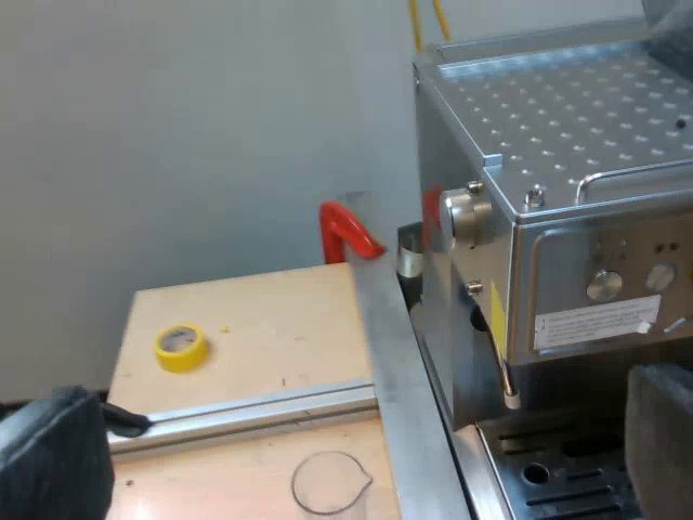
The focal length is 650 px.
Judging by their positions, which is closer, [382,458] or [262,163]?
[382,458]

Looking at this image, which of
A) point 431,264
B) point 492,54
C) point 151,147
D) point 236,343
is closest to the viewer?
point 492,54

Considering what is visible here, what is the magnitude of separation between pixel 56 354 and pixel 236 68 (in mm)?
529

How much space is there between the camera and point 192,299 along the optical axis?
84.0 cm

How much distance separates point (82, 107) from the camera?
80.7 centimetres

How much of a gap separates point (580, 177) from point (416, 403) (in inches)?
12.20

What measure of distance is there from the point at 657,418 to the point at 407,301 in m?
0.613

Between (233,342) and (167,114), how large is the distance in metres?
0.301

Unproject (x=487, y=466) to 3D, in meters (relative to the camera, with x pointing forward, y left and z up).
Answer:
(0.527, -0.106, -0.152)

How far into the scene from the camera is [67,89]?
794mm

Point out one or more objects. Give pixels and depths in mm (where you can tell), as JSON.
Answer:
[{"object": "rail", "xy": [250, 408], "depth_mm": 639}, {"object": "table", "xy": [260, 325], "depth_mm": 784}, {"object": "yellow tape roll", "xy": [181, 347], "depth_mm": 734}, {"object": "machine", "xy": [563, 163], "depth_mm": 350}, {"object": "glass", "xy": [330, 481]}]

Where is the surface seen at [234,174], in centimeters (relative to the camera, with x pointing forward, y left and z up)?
(88.2, 16.2, 13.6)

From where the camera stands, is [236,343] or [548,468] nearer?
[548,468]

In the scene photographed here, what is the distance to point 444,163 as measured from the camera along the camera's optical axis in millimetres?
449

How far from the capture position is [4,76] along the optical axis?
778mm

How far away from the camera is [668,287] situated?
349 mm

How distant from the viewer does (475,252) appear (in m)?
0.404

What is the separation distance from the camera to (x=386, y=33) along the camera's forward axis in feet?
2.628
